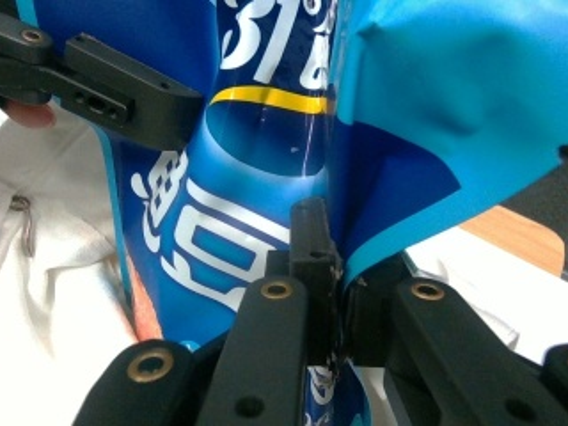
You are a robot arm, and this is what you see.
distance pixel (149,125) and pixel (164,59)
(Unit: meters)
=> 0.018m
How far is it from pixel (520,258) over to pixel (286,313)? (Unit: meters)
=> 0.342m
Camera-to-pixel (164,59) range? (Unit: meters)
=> 0.101m
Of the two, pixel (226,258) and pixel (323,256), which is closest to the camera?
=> pixel (323,256)
